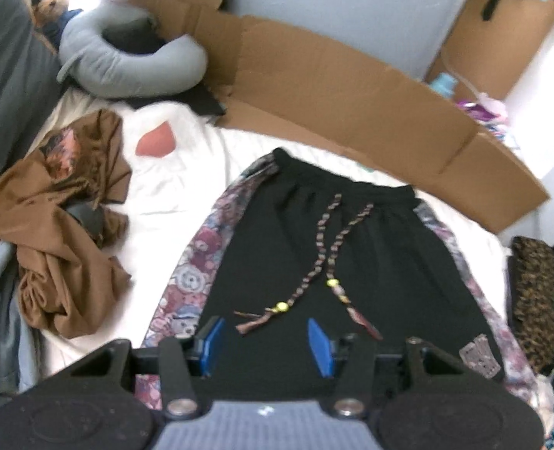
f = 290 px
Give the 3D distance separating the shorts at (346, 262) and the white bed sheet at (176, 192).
Approximately 27.0 centimeters.

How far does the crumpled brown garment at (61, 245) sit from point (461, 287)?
Approximately 59.3 centimeters.

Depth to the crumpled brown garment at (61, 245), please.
Approximately 26.0 centimeters.

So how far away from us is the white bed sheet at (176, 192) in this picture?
Approximately 40.3 centimeters.

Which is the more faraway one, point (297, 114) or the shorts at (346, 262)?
Point (297, 114).

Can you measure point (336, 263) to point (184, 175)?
Approximately 26.5 centimeters.

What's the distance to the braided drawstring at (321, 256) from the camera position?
Approximately 38.5 centimeters.

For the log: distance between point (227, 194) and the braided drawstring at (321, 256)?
Approximately 15.8 centimeters.

